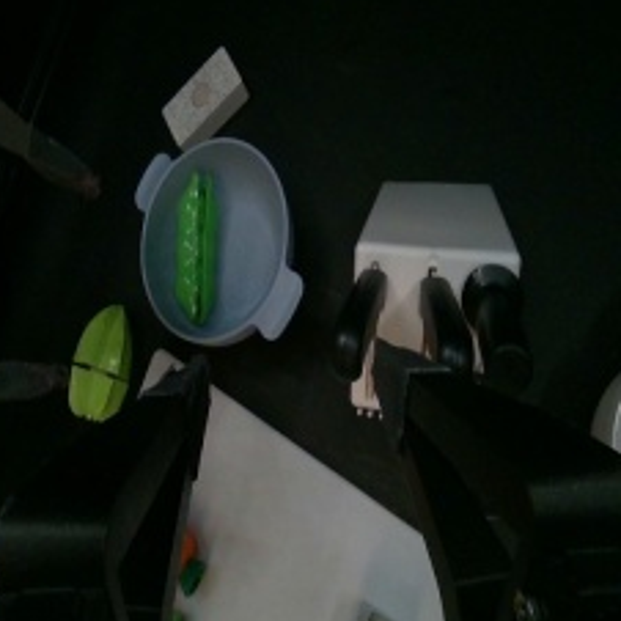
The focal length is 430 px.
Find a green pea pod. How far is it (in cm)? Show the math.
Location: (196, 221)
Opposite edges: (177, 248), (215, 248)
Apparent span = 215 - 177 = 38 px
Physical span ~ 3.2 cm
Depth = focal length * physical span / apparent span = 430 * 3.2 / 38 = 36.2 cm
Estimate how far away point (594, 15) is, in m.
0.323
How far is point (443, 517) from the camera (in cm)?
10.9
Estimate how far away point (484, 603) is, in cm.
10.0
